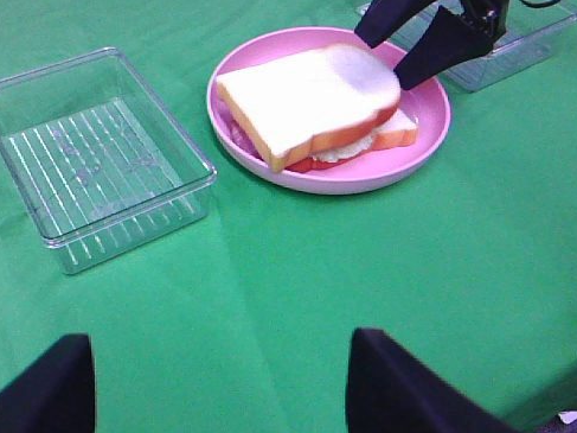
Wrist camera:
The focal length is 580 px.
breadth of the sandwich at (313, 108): 142 millimetres
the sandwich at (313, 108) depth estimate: 481 millimetres
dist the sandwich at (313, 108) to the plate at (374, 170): 73 millimetres
